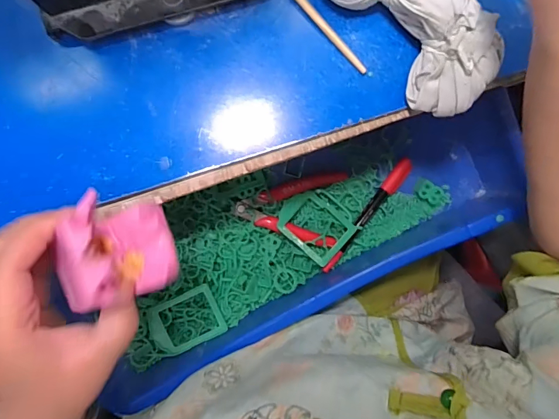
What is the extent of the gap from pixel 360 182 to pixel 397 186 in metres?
0.038

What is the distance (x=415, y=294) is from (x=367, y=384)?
0.214m

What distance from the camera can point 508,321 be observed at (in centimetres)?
29.5

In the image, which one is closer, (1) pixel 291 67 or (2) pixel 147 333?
(1) pixel 291 67

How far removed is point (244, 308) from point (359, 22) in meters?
0.283

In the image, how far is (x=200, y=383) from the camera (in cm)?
33.5

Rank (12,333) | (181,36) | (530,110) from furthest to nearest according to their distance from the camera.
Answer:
(181,36)
(530,110)
(12,333)

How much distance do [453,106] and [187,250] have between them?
0.870 feet

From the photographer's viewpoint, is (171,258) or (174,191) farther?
(174,191)

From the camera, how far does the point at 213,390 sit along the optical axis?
33.4 cm

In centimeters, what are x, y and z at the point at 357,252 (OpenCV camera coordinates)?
(8.0, 4.4, 41.8)

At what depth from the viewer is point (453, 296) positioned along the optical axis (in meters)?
0.493

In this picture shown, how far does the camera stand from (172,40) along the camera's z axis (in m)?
0.267

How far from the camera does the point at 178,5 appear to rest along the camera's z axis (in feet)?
0.829

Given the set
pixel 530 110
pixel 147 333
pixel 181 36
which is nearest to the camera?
pixel 530 110

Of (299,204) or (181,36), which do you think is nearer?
(181,36)

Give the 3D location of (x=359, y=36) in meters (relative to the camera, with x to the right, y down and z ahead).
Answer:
(0.053, -0.115, 0.269)

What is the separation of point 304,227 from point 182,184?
175mm

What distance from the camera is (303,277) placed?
409 millimetres

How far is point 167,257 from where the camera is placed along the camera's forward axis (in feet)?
0.723

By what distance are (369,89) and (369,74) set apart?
0.033 ft

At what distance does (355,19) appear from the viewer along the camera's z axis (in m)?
0.269

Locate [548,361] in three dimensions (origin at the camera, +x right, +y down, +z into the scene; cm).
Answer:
(15.7, 8.9, 23.2)
